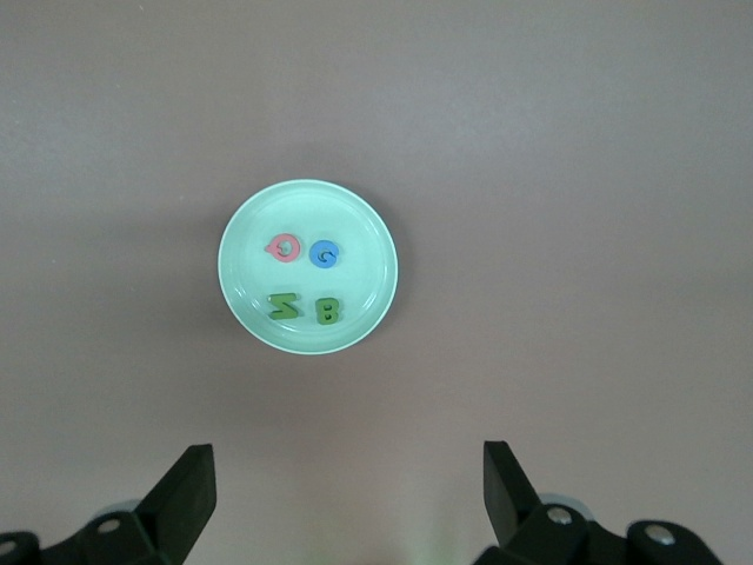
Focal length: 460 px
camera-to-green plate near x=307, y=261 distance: 0.523 meters.
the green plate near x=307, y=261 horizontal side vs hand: Left.
